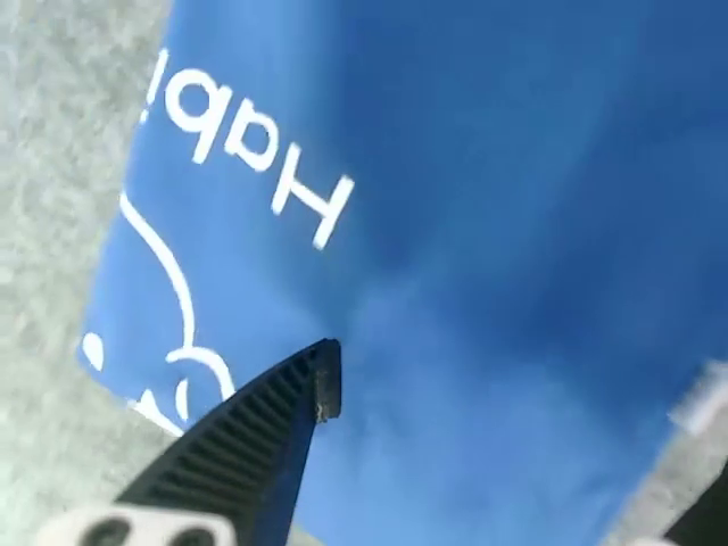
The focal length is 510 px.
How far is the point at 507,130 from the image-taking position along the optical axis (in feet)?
0.37

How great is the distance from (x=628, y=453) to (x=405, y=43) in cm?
10.7

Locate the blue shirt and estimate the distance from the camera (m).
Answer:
(489, 206), 0.117 m

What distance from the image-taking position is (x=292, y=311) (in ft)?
0.48

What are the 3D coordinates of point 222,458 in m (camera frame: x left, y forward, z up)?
(0.027, 0.090, -0.032)

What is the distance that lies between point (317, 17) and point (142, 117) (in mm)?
64

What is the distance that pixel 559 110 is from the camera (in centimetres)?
10.7

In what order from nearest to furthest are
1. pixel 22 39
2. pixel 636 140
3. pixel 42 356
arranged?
pixel 636 140 → pixel 22 39 → pixel 42 356

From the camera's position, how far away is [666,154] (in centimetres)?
10.2

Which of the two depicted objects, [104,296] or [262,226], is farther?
[104,296]

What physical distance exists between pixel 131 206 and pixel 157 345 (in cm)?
4.5

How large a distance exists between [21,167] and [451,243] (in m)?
0.15

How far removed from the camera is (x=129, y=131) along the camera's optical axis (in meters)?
0.16

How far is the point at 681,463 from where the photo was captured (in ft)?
0.45

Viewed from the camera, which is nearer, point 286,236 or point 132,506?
point 132,506

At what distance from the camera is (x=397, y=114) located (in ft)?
0.40

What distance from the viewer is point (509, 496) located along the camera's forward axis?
0.442ft

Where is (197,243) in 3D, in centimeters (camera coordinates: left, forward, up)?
(5.2, 15.1, 0.9)
